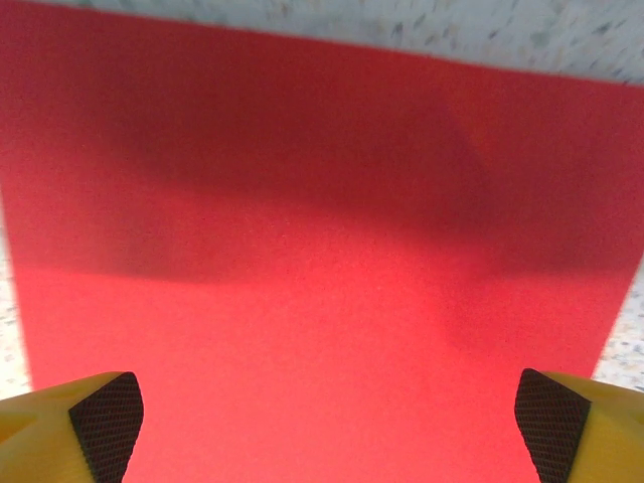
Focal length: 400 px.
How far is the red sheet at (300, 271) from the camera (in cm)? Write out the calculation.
Real size ≈ 18.7 cm
Opposite edges: (9, 234), (616, 312)
Size in pixels = √((616 - 9)² + (312 - 234)²) = 612 px
Distance = focal length × real size / size in pixels = 400 × 18.7 / 612 = 12.2 cm
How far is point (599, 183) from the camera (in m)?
0.109
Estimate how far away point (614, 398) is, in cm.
7.3
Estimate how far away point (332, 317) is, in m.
0.124
